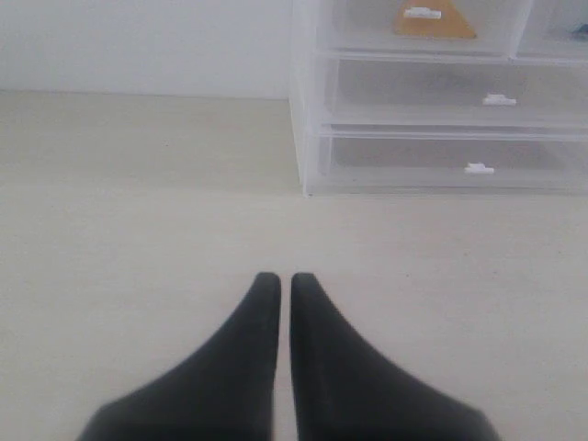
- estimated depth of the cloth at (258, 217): cloth not visible
- distance the spot at (141, 288) to the spot at (471, 60): 13.3 inches
- bare table in frame: yes
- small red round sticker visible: no
